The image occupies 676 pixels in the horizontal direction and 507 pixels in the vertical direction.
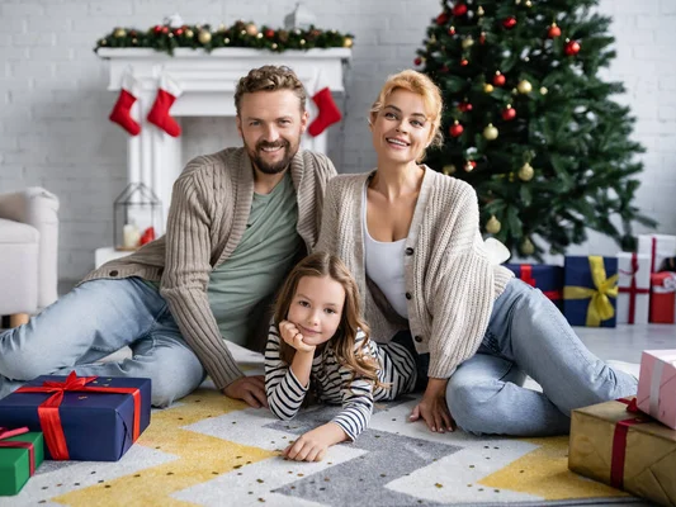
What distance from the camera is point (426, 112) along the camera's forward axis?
6.43 ft

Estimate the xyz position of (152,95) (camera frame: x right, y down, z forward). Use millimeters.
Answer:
(-970, -827, 4229)

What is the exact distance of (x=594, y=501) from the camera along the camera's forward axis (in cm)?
147

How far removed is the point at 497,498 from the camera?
1.47 m

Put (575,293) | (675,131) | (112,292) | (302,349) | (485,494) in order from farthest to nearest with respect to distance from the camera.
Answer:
(675,131) → (575,293) → (112,292) → (302,349) → (485,494)

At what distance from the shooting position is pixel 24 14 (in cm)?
456

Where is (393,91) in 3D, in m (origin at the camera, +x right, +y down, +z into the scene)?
(0.14, -0.40, 1.99)

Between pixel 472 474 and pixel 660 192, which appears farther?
pixel 660 192

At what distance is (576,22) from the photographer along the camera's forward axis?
3.52 m

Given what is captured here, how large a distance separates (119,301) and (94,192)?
106 inches

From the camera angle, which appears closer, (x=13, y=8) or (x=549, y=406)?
(x=549, y=406)

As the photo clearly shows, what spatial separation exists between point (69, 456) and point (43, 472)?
76 millimetres

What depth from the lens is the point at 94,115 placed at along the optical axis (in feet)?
15.1

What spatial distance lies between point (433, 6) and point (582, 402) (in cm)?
315

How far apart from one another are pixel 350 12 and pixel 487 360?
302cm

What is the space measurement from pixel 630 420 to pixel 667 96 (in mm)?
3310

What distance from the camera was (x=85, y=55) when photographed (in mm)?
4587

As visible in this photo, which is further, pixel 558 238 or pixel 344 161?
pixel 344 161

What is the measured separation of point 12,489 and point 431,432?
91 centimetres

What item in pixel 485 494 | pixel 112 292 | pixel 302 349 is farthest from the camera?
pixel 112 292

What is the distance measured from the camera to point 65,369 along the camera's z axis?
204cm

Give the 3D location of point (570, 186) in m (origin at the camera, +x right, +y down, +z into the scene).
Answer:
(0.96, -0.28, 3.37)

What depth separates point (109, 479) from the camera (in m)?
1.53
